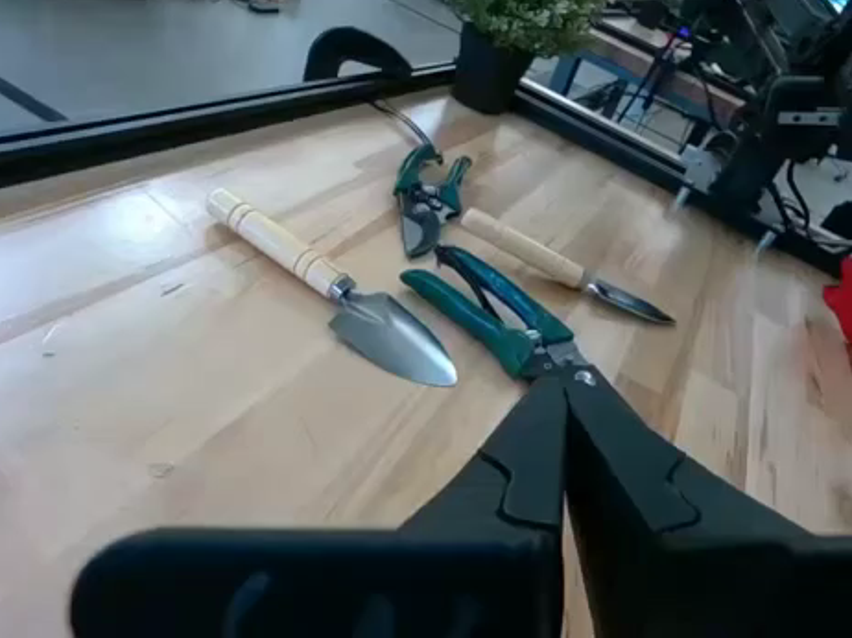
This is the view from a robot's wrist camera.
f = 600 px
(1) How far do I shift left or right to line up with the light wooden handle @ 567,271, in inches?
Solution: 1.1 in right
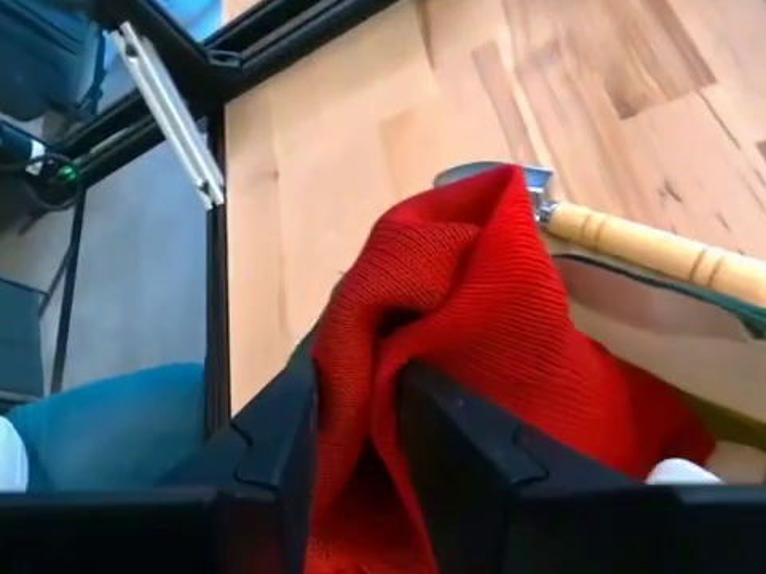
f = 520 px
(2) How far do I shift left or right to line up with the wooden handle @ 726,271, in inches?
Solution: 6.4 in right
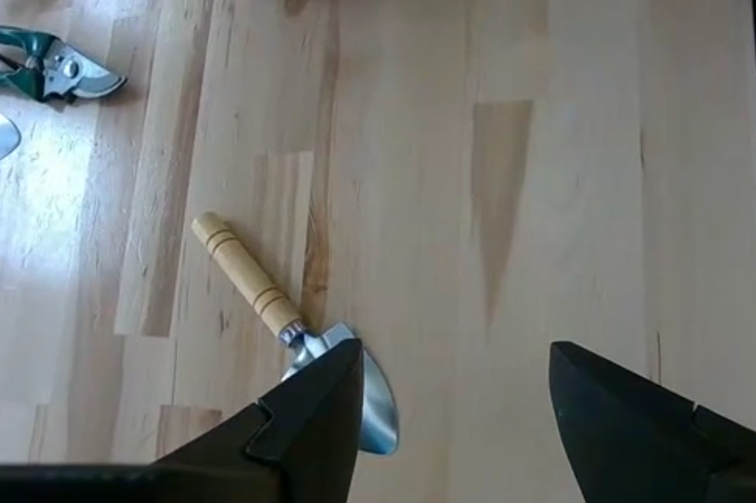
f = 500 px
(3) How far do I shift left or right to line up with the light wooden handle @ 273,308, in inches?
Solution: 3.3 in left
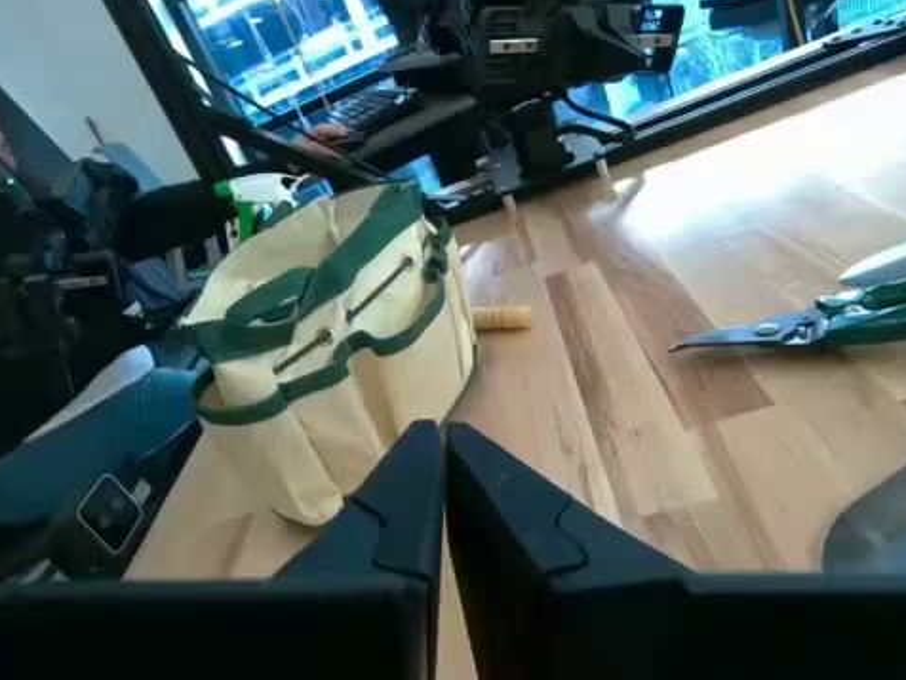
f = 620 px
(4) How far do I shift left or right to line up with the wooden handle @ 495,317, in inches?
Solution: 2.8 in right
